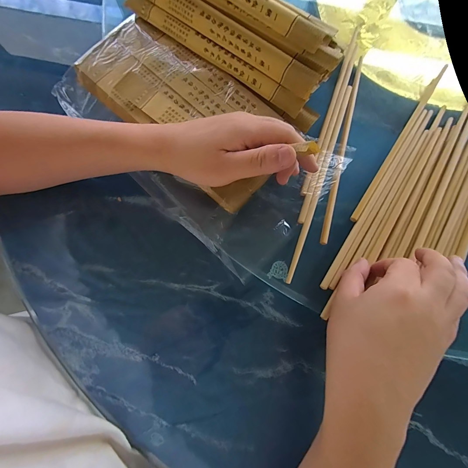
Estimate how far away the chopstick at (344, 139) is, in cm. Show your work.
Edges: (360, 57), (323, 245)
Actual size ≈ 23.1 cm
Size in the image = √((360 - 323)² + (245 - 57)²) = 192 px
Focal length ≈ 260 px
Distance from the camera = focal length · actual size / size in the image = 260 · 23.1 / 192 = 31.3 cm
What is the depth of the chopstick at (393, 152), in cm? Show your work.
Edges: (443, 66), (353, 221)
Actual size ≈ 21.9 cm
Size in the image = √((443 - 353)² + (221 - 66)²) = 179 px
Distance from the camera = focal length · actual size / size in the image = 260 · 21.9 / 179 = 31.8 cm
